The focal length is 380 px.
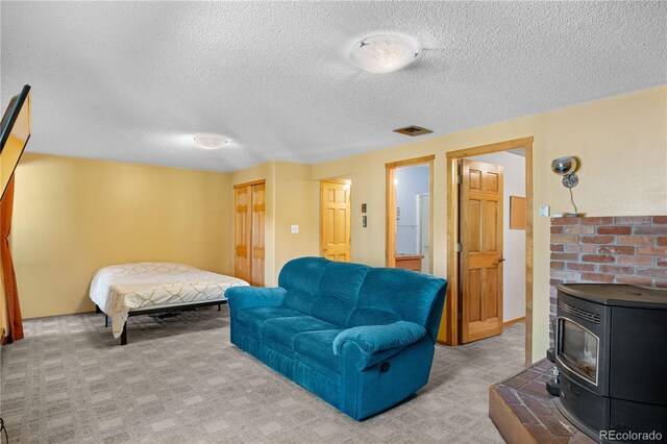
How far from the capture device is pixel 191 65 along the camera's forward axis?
2.43 m

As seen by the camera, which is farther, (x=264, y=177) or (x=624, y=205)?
(x=264, y=177)

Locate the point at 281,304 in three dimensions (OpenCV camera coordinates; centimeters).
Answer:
(-57, 92, 420)

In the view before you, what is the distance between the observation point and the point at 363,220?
17.2 ft

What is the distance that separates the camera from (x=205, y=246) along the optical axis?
6895 mm

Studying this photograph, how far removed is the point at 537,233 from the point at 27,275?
6.43 m

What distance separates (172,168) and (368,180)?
353 centimetres

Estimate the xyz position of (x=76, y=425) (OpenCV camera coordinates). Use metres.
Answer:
(-1.68, 1.33, 2.47)

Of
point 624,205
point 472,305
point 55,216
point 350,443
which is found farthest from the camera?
point 55,216

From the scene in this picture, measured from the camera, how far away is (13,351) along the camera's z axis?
3.86 metres

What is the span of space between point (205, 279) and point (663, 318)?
4573 millimetres

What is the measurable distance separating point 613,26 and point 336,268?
109 inches

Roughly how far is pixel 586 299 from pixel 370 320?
5.17ft

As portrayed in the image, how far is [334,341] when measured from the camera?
8.59 ft

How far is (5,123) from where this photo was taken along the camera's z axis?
0.98m

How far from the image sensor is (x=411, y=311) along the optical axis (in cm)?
293

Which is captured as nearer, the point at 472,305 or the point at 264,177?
the point at 472,305

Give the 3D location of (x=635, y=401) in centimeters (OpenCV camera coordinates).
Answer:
(151, 90, 189)

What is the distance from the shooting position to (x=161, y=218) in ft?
21.0

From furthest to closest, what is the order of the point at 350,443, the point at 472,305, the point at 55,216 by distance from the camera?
1. the point at 55,216
2. the point at 472,305
3. the point at 350,443

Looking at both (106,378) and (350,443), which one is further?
(106,378)

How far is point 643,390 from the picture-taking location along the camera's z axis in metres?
1.87

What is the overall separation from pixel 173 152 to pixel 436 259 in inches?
149
